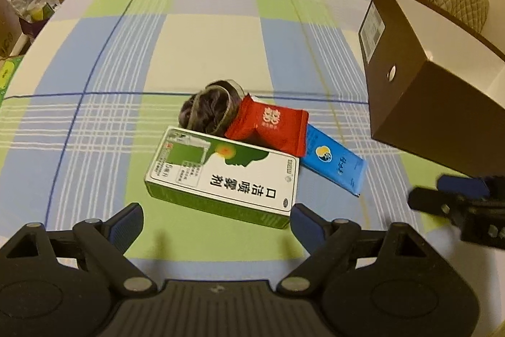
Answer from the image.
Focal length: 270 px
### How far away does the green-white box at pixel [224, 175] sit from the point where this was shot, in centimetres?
20.4

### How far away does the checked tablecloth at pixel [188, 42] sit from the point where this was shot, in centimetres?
34.3

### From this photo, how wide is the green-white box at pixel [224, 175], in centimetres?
6.1

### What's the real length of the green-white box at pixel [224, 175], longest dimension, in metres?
0.114

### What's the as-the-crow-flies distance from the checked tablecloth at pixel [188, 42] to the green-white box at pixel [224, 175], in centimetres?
21.5

